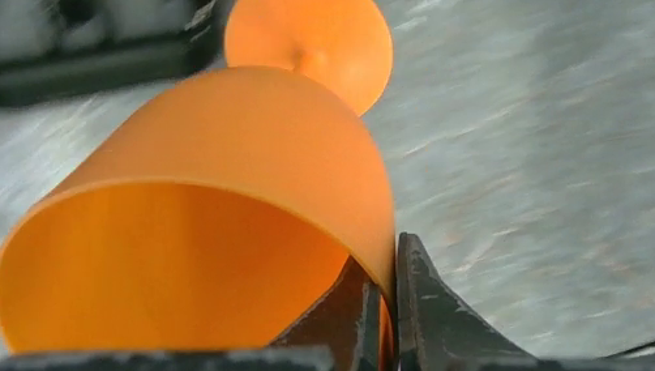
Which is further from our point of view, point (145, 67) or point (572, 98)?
point (572, 98)

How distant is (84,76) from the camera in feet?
0.994

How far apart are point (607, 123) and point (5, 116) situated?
404 millimetres

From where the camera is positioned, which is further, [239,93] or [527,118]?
[527,118]

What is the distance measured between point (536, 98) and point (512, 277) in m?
0.138

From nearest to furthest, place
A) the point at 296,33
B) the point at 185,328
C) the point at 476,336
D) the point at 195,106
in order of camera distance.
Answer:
the point at 476,336 → the point at 195,106 → the point at 185,328 → the point at 296,33

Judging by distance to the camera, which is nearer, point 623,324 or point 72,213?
point 72,213

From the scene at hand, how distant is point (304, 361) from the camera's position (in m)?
0.038

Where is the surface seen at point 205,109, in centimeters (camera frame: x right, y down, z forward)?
(-2.5, -1.6, 12.4)

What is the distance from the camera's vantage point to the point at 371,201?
12.6cm

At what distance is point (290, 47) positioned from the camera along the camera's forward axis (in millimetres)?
233

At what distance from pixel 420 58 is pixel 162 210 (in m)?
0.249

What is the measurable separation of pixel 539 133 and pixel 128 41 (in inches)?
11.13

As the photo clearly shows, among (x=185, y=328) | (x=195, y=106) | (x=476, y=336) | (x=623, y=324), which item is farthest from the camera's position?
(x=623, y=324)

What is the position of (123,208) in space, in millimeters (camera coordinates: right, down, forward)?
(-53, 6, 157)

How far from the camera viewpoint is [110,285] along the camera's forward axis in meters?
0.148

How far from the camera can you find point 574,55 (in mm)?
404

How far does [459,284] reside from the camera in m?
0.412

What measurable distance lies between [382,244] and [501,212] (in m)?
0.314

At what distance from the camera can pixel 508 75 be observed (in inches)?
15.43

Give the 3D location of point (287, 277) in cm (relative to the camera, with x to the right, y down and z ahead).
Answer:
(-1.1, 2.7, 17.1)

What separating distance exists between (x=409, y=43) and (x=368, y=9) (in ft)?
0.454

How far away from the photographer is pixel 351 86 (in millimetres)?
238
